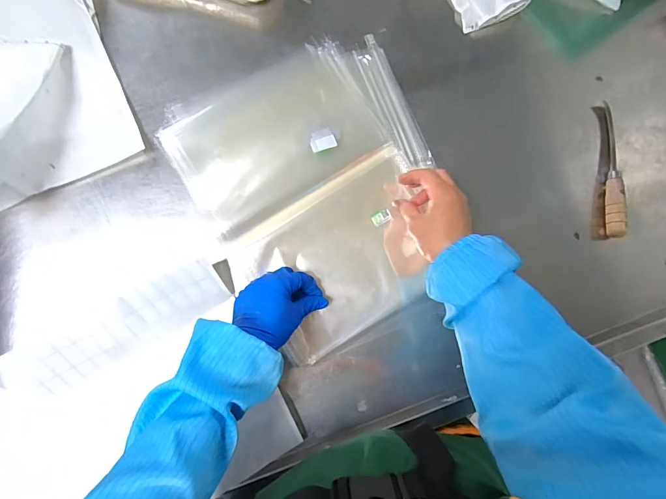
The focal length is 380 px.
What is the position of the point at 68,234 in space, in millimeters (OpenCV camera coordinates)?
(-355, -20, 516)

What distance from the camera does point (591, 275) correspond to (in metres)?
0.561

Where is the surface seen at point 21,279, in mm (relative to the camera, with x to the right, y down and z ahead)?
(-406, 39, 500)

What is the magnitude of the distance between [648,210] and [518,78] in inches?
11.30

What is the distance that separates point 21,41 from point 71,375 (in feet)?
1.463

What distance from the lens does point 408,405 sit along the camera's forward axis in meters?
0.523

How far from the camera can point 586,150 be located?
23.27 inches

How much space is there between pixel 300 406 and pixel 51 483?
0.327 m

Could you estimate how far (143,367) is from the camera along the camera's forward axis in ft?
1.675

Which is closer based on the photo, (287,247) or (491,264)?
(491,264)

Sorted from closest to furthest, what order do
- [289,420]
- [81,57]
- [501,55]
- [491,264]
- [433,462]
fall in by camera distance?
[433,462]
[491,264]
[289,420]
[81,57]
[501,55]

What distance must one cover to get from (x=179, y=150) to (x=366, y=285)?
311 mm

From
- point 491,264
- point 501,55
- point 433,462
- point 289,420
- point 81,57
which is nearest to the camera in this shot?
point 433,462

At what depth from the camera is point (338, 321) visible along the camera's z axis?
20.14 inches

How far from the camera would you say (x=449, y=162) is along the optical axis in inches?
21.90

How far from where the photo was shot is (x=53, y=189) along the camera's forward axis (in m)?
0.511

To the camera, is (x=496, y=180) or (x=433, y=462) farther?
(x=496, y=180)

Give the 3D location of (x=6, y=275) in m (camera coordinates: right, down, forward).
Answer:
(-0.427, 0.034, 0.503)

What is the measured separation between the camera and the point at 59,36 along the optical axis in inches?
20.81

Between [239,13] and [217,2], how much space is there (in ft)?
0.116

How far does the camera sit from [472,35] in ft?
1.991

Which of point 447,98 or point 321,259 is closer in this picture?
point 321,259

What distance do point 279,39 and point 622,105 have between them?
536 mm
